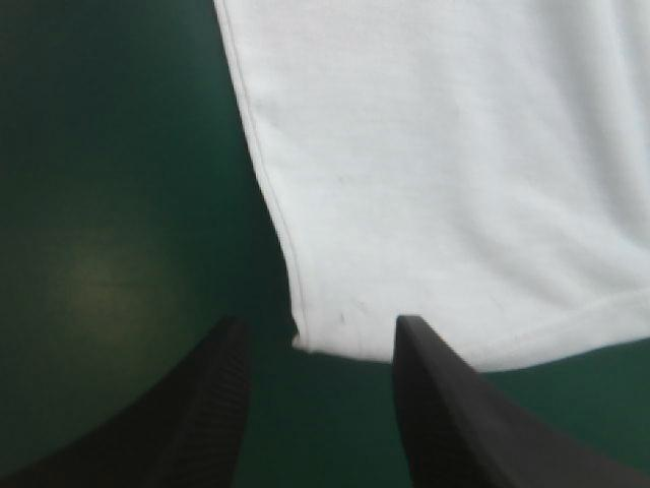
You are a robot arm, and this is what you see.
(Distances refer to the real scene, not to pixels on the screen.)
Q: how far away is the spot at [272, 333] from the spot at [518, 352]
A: ~3.9 inches
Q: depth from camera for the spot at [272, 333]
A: ~7.8 inches
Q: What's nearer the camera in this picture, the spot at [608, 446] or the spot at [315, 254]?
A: the spot at [315, 254]
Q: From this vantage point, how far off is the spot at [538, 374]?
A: ~8.3 inches
